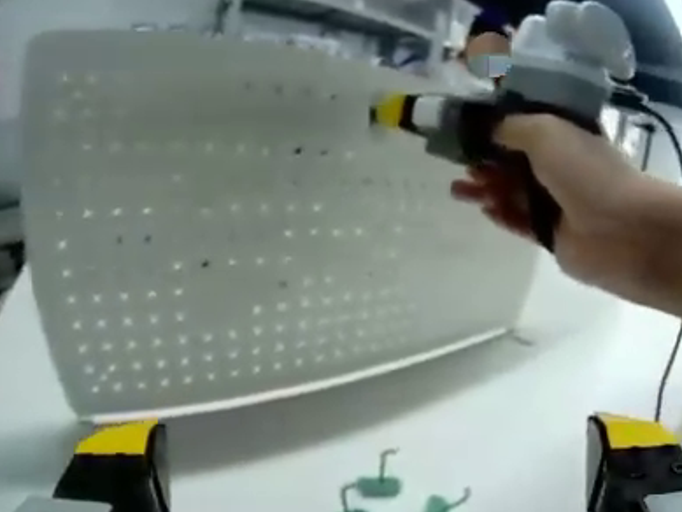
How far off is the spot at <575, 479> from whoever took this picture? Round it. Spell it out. Thirty-one centimetres.
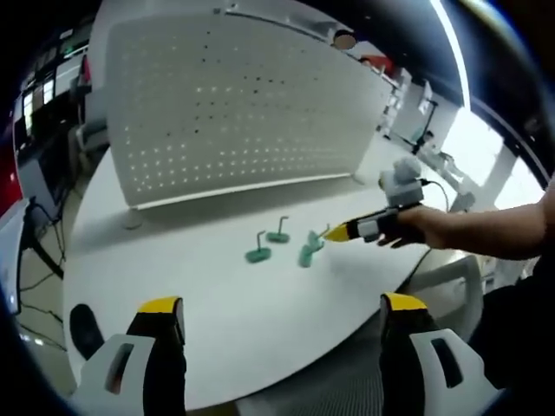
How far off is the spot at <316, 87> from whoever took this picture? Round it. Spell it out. Thirty-three centimetres.
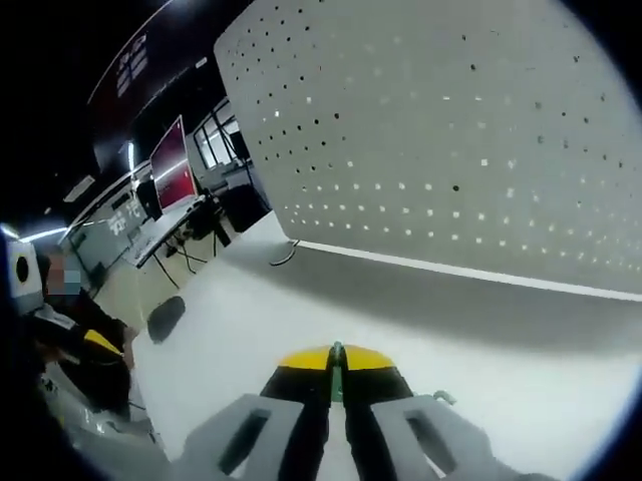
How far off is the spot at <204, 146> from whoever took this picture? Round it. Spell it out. Four hundred eighty centimetres.
